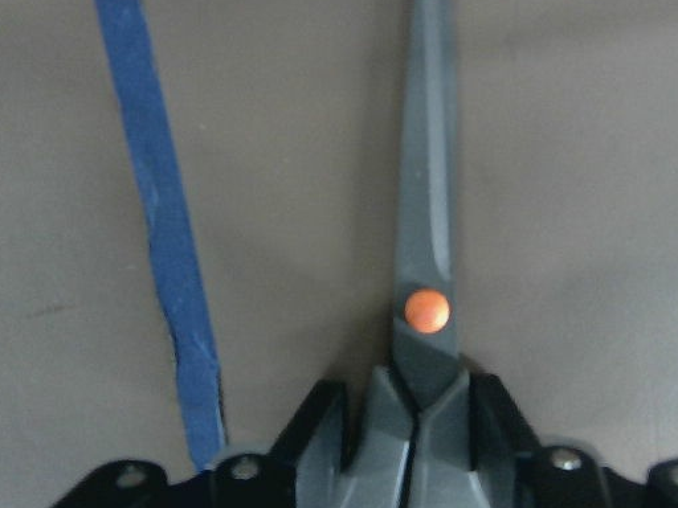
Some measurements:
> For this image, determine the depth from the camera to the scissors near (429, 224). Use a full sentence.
From the lens, the scissors near (429, 224) are about 143mm away.
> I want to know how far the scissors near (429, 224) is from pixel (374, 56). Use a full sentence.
The segment joining the scissors near (429, 224) and pixel (374, 56) has a length of 41mm.
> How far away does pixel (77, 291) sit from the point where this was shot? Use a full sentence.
The distance between the camera and pixel (77, 291) comes out to 146mm.
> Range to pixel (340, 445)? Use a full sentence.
The depth of pixel (340, 445) is 147mm.
